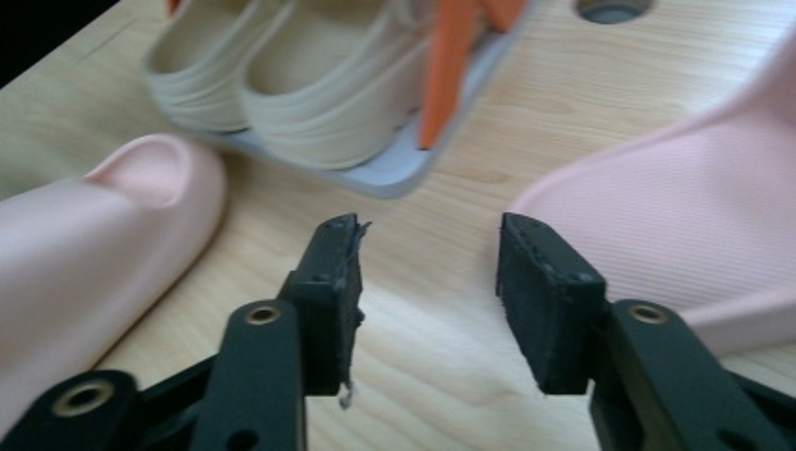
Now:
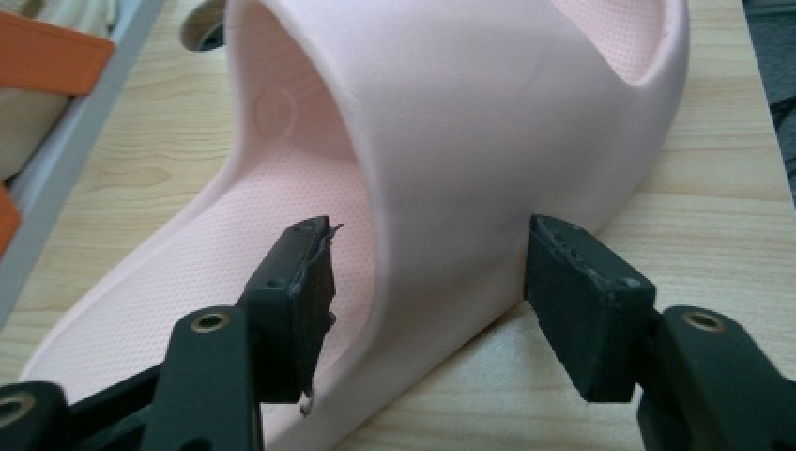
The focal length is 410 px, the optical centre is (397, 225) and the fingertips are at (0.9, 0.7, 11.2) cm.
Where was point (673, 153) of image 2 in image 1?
out of view
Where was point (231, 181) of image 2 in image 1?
[682, 132]
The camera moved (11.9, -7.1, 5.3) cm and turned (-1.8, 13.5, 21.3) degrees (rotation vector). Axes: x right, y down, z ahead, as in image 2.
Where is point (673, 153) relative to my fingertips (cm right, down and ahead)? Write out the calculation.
Match in image 1: out of view, so can't triangulate
Estimated depth ≈ 14.3 cm
Right of the camera = (x - centre x) × depth / focal length = (673 - 397) × 14.3 / 410 = 9.6 cm
Down from the camera = (y - centre y) × depth / focal length = (153 - 225) × 14.3 / 410 = -2.5 cm
Offset = (right, down, depth) - fingertips = (9.6, -2.5, 14.3) - (0.9, 0.7, 11.2) = (8.7, -3.2, 3.1) cm
Between the fingers? no
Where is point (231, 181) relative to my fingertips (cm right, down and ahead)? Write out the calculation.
Match in image 1: (682, 132)
Lens distortion: small
With the camera's turn undone = (682, 132) rotated by (1.8, -13.5, -21.3) degrees = (513, 58)
Disparity in x = 513 - 231 = 282 px
Pixels from centre = 513 - 397 = 116 px
Depth = (focal length × move right - pixels from centre × move ahead) / disparity = (410 × 11.9 - 116 × 5.3) / 282 = (4879 - 614.8) / 282 = 4264.2 / 282 = 15.1 cm
Right of the camera = (x - centre x) × depth / focal length = (231 - 397) × 15.1 / 410 = -6.1 cm
Down from the camera = (y - centre y) × depth / focal length = (181 - 225) × 15.1 / 410 = -1.6 cm
Offset = (right, down, depth) - fingertips = (-6.1, -1.6, 15.1) - (0.9, 0.7, 11.2) = (-7.0, -2.3, 3.9) cm
Between the fingers? no
